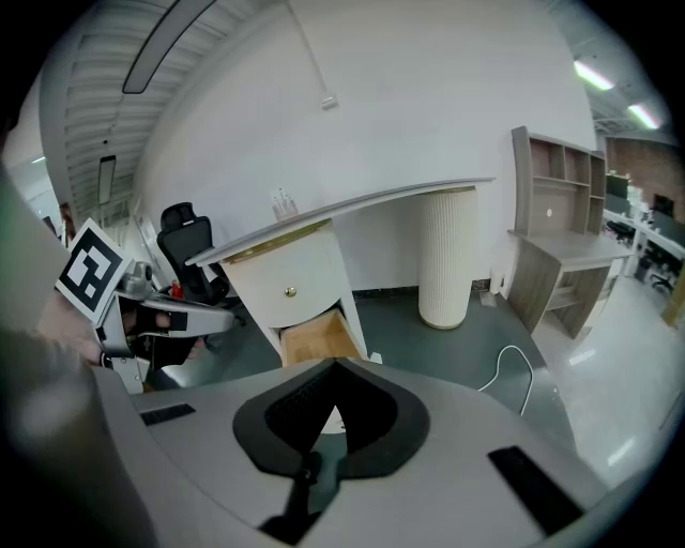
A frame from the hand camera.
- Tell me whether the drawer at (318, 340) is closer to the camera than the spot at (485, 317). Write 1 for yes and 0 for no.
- 1
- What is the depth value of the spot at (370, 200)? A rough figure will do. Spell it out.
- thirty-six centimetres
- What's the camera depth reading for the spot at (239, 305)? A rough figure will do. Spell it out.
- one hundred fifty-nine centimetres
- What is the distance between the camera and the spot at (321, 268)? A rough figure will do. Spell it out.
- forty-four centimetres
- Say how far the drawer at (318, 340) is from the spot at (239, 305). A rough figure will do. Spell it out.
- one hundred forty-two centimetres
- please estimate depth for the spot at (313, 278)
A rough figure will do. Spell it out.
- forty-two centimetres
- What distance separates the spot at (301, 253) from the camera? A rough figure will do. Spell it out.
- thirty-nine centimetres
